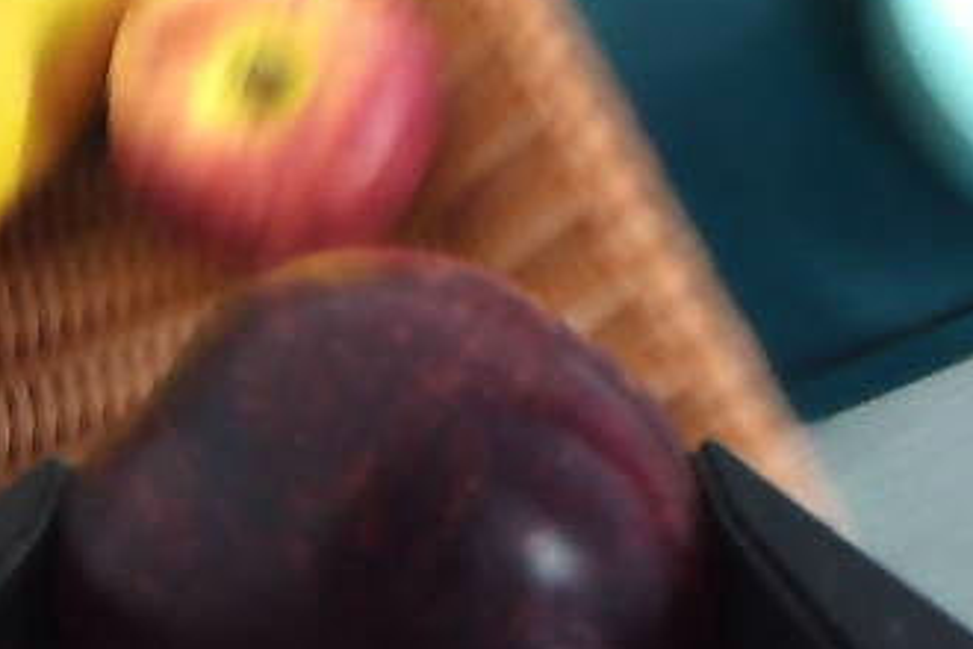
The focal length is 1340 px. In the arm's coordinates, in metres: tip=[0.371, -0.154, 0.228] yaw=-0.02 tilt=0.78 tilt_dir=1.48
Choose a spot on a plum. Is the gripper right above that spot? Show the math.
Plum: pixel (381, 570)
Spot straight below the gripper: (398, 492)
Offset right in the picture ~ -0.003 m
Offset up in the picture ~ -0.010 m
Picture right, in the arm's axes = (cos(yaw), sin(yaw)) = (cos(-0.02), sin(-0.02)) = (1.000, -0.020)
Picture up, in the arm's axes = (-sin(yaw), cos(yaw)) = (0.020, 1.000)
Move = offset right * picture right + offset up * picture up = -0.003 * (1.000, -0.020) + (-0.010) * (0.020, 1.000) = (-0.003, -0.010) m
Goal = tip + move = (0.371, -0.154) + (-0.003, -0.010) = (0.368, -0.164) m
Length of the move = sqrt((-0.003)**2 + (-0.010)**2) = 0.010 m
Lined up (within 0.02 m)? 0.010 < 0.02, so yes
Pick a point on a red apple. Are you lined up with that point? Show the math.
Red apple: pixel (278, 81)
Spot straight below the gripper: (398, 492)
Offset right in the picture ~ -0.016 m
Offset up in the picture ~ 0.100 m
Picture right, in the arm's axes = (cos(yaw), sin(yaw)) = (cos(-0.02), sin(-0.02)) = (1.000, -0.020)
Picture up, in the arm's axes = (-sin(yaw), cos(yaw)) = (0.020, 1.000)
Move = offset right * picture right + offset up * picture up = -0.016 * (1.000, -0.020) + 0.100 * (0.020, 1.000) = (-0.014, 0.100) m
Goal = tip + move = (0.371, -0.154) + (-0.014, 0.100) = (0.357, -0.054) m
Length of the move = sqrt((-0.014)**2 + 0.100**2) = 0.101 m
Lined up (within 0.02 m)? 0.101 >= 0.02, so no
